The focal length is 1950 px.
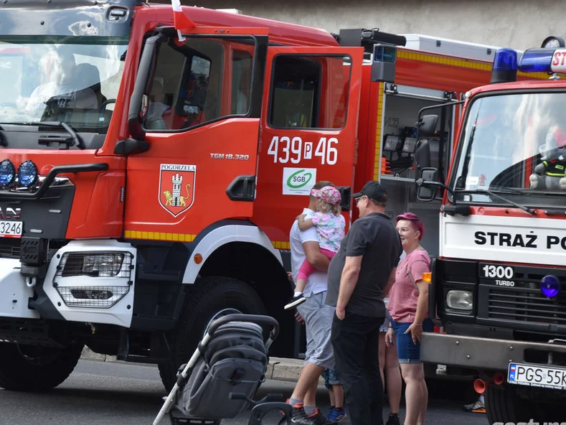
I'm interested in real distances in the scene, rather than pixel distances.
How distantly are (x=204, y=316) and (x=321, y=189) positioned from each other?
1.37 meters

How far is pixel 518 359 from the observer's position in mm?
12559

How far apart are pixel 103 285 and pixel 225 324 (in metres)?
4.49

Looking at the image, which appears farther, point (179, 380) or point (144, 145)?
point (144, 145)

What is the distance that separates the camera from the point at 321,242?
50.0ft

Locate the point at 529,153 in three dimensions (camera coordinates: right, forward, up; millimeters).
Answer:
(1663, 13151, 399)

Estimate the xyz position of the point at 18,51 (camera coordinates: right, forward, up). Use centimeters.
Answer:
(-211, 1545, 128)

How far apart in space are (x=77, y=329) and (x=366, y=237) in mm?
2975

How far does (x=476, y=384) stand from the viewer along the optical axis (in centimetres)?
1347

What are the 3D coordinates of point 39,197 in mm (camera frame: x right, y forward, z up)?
(-1855, 14780, 112)

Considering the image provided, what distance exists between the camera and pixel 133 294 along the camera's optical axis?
1462cm

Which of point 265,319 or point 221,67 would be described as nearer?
point 265,319

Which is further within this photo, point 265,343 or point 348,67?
point 348,67

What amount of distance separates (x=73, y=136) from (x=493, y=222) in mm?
3525

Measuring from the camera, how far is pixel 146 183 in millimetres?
15105

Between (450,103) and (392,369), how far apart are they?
2877mm

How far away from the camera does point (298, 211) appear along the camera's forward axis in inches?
642

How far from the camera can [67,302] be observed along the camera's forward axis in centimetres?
1456

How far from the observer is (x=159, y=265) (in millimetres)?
14962

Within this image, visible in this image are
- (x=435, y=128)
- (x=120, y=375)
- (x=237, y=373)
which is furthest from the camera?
(x=120, y=375)

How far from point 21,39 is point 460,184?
397 centimetres

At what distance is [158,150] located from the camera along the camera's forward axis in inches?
594

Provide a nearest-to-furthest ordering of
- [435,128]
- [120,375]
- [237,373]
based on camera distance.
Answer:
[237,373]
[435,128]
[120,375]
